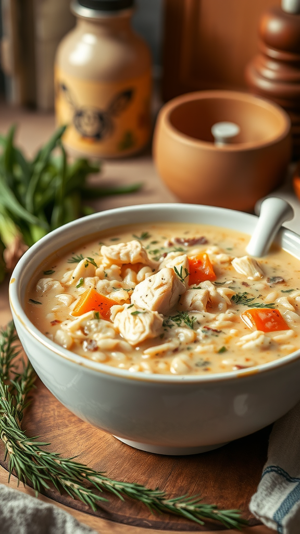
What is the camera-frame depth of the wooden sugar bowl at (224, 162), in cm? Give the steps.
Edge pixels: (152, 151), (290, 151)
True span across the view ≈ 10.8 cm
Span in pixels = 290 − 152 = 138 px
Focal length ≈ 1200 px
Depth = focal length × true span / span in pixels = 1200 × 10.8 / 138 = 93.9 cm
